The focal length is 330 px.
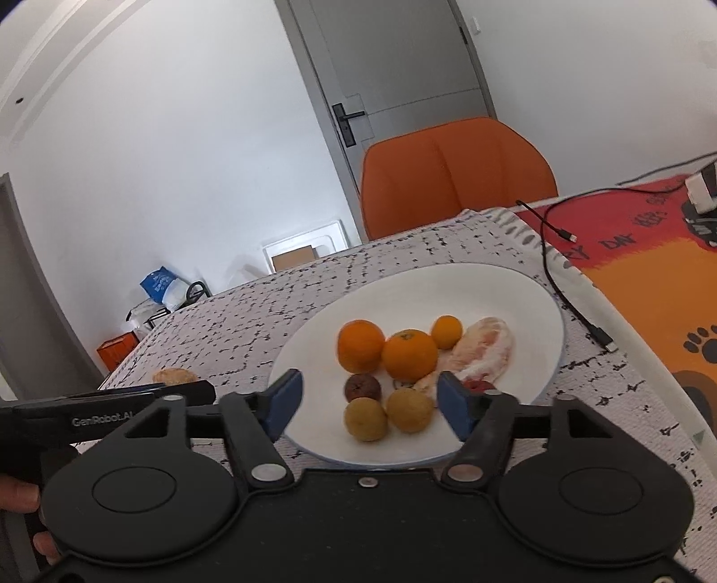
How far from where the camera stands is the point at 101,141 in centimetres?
148.3

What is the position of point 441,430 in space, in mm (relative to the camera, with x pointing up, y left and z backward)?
(-77, -43, -180)

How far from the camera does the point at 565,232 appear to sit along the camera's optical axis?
350mm

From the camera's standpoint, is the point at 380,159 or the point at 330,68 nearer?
the point at 380,159

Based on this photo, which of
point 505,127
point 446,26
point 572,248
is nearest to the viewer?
point 572,248

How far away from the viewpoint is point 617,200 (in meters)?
0.401

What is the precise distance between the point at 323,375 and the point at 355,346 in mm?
40

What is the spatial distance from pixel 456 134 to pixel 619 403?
0.766 m

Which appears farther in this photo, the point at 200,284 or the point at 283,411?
the point at 200,284

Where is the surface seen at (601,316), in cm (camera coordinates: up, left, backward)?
(-1.5, -17.6, -20.8)

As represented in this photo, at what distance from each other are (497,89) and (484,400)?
1698 millimetres

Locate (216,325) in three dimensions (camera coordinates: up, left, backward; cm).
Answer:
(-4.3, 22.5, -45.9)

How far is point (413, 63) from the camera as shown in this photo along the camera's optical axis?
1.366 m

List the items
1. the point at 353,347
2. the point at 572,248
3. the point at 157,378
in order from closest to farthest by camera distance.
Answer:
the point at 353,347
the point at 157,378
the point at 572,248

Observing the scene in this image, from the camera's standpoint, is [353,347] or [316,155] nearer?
[353,347]

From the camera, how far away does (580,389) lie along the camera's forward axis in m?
0.171

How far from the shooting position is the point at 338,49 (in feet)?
4.383

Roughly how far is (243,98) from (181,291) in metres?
1.157

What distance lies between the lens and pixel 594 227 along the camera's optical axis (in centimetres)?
35.6

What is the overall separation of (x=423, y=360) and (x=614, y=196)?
1.534 feet

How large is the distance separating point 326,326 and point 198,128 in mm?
1801

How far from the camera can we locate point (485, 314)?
0.251m

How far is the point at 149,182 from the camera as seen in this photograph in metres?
1.639
